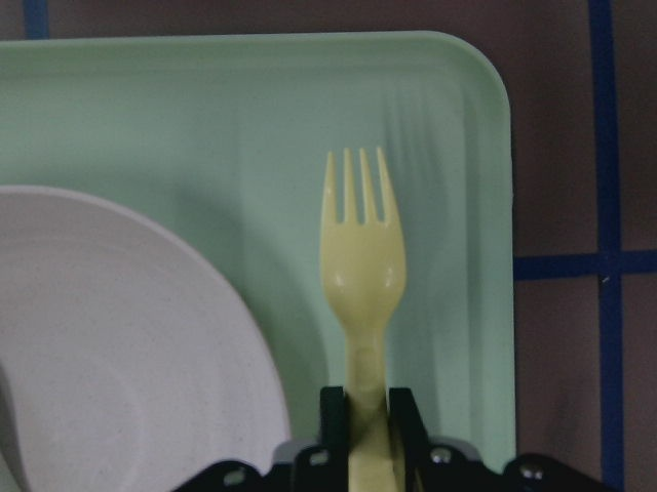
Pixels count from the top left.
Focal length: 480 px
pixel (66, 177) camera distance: 198 mm.
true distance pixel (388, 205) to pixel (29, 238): 141 mm.
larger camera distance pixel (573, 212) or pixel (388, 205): Pixel (573, 212).
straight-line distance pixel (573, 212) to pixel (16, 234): 228 mm.
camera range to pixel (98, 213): 178 mm.
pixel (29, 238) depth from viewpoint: 187 mm.
